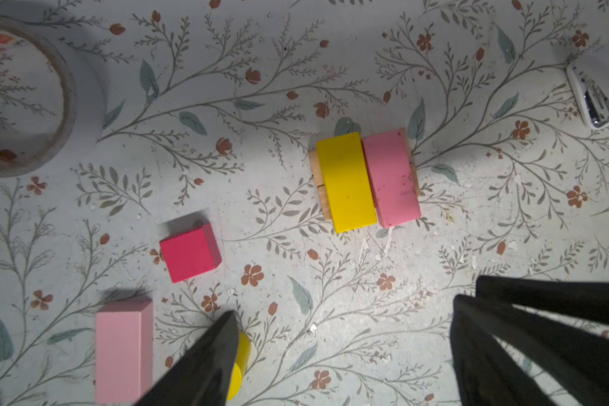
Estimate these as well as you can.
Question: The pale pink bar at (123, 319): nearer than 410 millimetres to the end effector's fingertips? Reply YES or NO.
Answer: YES

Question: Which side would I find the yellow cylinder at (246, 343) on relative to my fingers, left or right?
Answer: left

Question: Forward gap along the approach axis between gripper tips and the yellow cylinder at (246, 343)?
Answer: 7.0 centimetres

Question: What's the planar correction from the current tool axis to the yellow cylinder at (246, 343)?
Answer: left by 7.2 centimetres, down by 11.5 centimetres

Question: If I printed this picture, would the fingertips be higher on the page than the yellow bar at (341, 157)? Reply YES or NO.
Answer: NO

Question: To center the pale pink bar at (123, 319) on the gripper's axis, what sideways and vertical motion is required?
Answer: left by 14.8 centimetres, down by 8.2 centimetres

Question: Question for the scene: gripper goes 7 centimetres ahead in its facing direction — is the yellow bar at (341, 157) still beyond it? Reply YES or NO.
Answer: YES

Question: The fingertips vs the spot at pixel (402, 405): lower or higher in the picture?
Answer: higher

